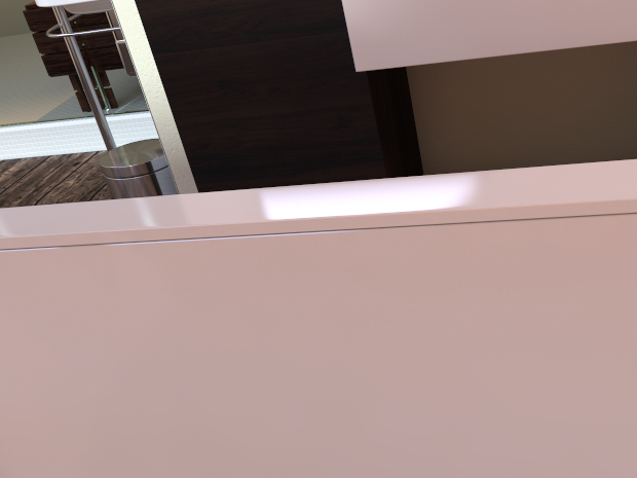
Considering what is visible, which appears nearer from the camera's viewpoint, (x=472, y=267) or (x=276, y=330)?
(x=472, y=267)

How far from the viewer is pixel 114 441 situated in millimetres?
1130

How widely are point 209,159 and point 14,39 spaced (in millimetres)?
1903

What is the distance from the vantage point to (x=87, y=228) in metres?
0.99

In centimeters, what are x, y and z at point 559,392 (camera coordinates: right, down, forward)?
(25, 16, 93)

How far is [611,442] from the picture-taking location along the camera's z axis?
0.94m

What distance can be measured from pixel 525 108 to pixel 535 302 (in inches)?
50.4

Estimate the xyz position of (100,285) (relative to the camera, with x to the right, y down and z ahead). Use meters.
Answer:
(-0.24, 0.05, 1.02)

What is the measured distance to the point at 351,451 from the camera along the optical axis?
1.04 m

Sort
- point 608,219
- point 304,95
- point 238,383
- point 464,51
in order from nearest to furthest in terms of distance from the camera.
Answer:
point 608,219
point 238,383
point 464,51
point 304,95

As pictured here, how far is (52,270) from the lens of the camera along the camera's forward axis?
1.02 m

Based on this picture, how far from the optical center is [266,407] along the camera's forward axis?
3.43 feet

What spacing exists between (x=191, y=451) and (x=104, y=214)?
0.31m

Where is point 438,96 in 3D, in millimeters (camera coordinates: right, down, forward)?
(275, -325, 2126)

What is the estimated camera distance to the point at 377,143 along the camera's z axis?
1.81 meters

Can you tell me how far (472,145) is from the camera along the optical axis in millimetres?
2164

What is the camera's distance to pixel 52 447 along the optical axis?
3.81 feet

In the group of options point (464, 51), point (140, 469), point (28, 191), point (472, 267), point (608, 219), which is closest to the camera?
point (608, 219)

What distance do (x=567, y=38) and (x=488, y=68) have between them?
1.72 feet

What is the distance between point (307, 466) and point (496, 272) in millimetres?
351

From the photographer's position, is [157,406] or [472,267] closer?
[472,267]

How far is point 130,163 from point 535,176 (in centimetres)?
172
